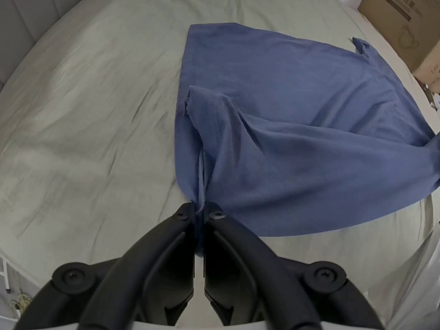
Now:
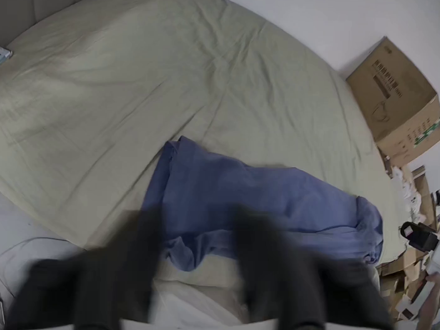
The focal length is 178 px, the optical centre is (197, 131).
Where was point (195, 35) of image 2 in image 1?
[171, 19]
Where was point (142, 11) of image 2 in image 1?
[103, 18]
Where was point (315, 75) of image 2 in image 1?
[328, 14]
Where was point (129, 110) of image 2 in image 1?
[110, 161]
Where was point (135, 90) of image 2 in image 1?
[111, 129]
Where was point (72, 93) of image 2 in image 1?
[47, 160]
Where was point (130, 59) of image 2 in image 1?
[98, 86]
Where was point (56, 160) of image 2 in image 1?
[58, 247]
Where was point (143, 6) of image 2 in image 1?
[103, 12]
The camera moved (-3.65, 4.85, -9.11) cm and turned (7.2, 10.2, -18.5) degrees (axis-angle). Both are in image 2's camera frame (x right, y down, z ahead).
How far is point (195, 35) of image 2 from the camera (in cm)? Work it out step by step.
Same point in image 1: (171, 19)
Lens distortion: too large to triangulate
Depth ≈ 44.0 cm
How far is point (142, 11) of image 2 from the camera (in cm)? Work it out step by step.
Same point in image 1: (103, 18)
Lens distortion: too large to triangulate
Depth ≈ 44.1 cm
